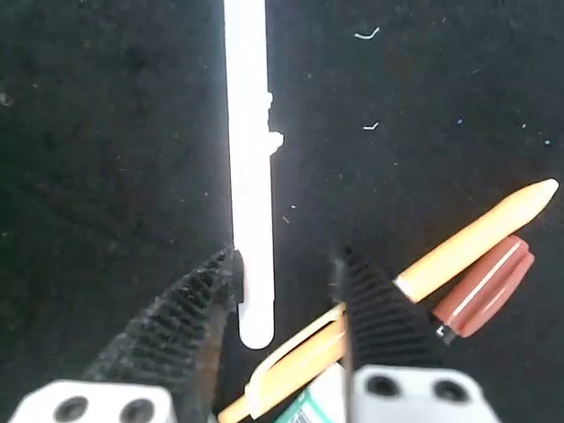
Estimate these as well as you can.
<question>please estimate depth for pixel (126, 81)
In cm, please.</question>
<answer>~12.4 cm</answer>
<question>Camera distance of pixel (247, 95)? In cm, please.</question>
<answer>~12.7 cm</answer>
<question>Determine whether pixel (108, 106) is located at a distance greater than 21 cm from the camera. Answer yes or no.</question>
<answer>no</answer>
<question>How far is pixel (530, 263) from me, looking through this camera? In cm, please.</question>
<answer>~14.6 cm</answer>
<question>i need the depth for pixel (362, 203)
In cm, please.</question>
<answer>~14.2 cm</answer>
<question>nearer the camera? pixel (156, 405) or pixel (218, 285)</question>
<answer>pixel (156, 405)</answer>
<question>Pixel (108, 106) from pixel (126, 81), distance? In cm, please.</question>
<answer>~0.9 cm</answer>
